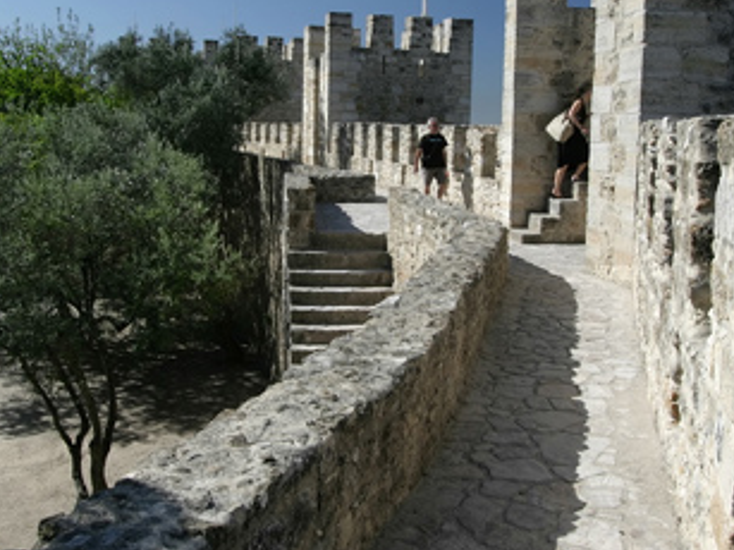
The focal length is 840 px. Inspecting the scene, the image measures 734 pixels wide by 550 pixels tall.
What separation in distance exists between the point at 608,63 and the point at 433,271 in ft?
13.1

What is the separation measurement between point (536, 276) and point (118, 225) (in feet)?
18.3

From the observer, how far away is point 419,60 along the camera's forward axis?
62.4 ft

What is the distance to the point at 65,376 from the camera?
11256mm

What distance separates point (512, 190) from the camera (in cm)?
1149

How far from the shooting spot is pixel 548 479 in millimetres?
4172

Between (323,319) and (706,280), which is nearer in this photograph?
(706,280)

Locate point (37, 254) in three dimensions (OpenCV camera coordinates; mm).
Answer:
(-4191, -288, 10839)

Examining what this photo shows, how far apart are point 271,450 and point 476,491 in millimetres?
1549

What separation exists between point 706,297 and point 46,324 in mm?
8966

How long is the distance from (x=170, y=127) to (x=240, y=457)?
1574 cm

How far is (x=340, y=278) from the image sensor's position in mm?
10994

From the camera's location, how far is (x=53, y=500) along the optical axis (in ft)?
36.8

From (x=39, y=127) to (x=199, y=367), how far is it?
17.5 feet

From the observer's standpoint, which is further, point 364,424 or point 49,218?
point 49,218

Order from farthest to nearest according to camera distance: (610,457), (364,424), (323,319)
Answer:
(323,319)
(610,457)
(364,424)

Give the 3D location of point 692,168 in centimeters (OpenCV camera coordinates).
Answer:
(138, -46, 347)

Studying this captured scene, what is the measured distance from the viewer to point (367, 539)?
11.4 feet

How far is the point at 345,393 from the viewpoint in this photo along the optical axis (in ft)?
11.2

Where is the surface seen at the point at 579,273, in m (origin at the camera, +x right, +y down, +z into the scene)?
(2.36, -0.03, 9.19)

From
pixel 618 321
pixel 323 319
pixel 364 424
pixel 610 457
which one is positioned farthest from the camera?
pixel 323 319

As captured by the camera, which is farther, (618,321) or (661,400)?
(618,321)

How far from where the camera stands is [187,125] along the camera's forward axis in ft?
58.3
